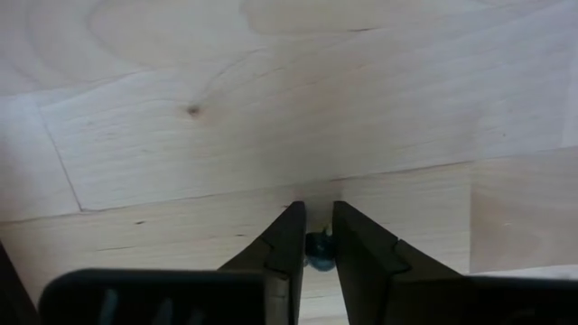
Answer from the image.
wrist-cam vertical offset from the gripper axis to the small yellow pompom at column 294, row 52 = Not in the image.
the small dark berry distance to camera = 101 mm.
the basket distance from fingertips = Not in frame.
